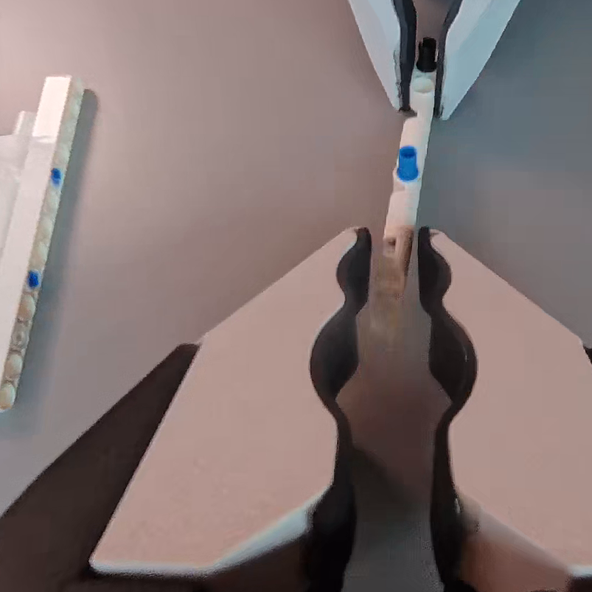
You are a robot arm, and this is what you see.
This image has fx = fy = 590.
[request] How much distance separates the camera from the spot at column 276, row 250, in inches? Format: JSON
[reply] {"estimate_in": 6.7}
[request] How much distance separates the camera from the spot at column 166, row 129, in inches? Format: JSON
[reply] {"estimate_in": 7.5}
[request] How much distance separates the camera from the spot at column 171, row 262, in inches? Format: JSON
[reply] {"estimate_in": 6.9}
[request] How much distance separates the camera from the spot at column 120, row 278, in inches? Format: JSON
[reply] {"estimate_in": 7.0}
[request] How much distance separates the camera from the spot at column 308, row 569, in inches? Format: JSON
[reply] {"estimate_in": 2.9}
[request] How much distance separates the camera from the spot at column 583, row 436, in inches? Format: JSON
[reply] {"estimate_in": 2.9}
